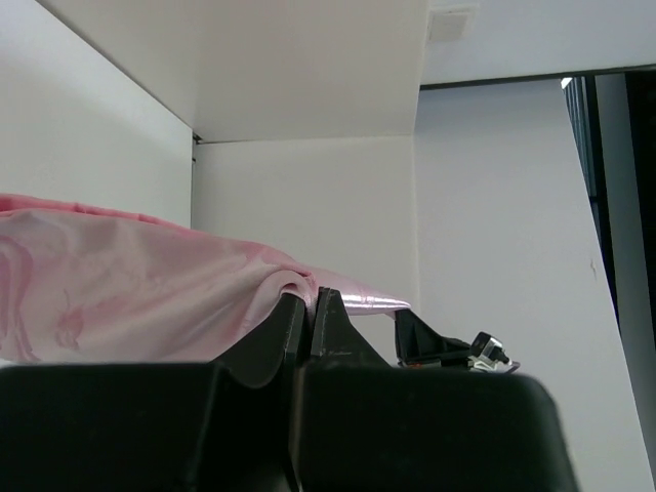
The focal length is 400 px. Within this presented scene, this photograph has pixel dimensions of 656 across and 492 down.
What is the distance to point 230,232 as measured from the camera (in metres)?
1.048

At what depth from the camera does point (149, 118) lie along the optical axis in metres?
0.825

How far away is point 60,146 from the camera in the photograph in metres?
0.588

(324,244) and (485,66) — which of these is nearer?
(485,66)

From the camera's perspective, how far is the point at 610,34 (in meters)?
0.719

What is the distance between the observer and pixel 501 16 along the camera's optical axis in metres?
0.678

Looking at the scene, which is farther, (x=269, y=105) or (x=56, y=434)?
(x=269, y=105)

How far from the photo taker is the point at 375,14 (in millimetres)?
581

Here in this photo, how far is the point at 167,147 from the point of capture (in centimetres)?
89.2

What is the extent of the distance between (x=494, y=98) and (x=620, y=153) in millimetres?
2130

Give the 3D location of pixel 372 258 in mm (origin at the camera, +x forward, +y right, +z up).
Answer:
(984, 108, -22)

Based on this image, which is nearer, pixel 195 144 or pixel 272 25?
pixel 272 25

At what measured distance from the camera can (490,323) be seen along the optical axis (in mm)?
904

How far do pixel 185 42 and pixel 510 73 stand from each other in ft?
2.142

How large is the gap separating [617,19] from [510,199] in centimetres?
37.7

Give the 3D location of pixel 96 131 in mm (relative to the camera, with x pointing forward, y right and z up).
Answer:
(667, -387, 198)

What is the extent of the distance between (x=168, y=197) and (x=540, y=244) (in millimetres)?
842

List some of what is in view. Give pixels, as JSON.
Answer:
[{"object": "cloth", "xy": [134, 297]}]
